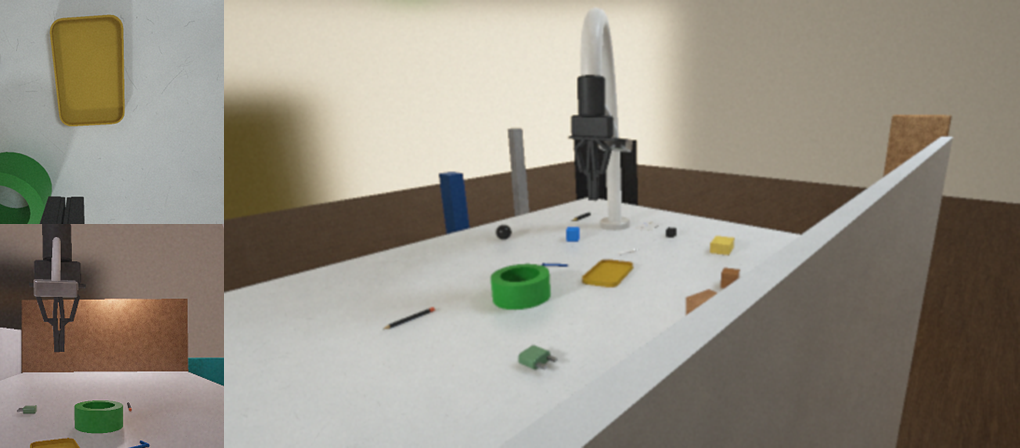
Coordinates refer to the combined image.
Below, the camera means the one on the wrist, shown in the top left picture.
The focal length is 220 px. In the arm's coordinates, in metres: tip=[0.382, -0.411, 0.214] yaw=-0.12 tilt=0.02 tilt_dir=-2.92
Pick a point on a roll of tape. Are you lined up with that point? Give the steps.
Roll of tape: pixel (8, 174)
Where the gripper would land: (82, 106)
Offset right in the picture ≈ -0.084 m
Offset up in the picture ≈ -0.073 m
Picture right, in the arm's axes = (cos(yaw), sin(yaw)) = (cos(-0.12), sin(-0.12)) = (0.993, -0.120)
Picture up, in the arm's axes = (-sin(yaw), cos(yaw)) = (0.120, 0.993)
Move = offset right × picture right + offset up × picture up = -0.084 × (0.993, -0.120) + (-0.073) × (0.120, 0.993) = (-0.092, -0.062) m
New position = tip + move = (0.382, -0.411) + (-0.092, -0.062) = (0.290, -0.473) m
Length of the move = √((-0.092)² + (-0.062)²) = 0.111 m
Lined up (within 0.02 m)? 0.111 ≥ 0.02, so no
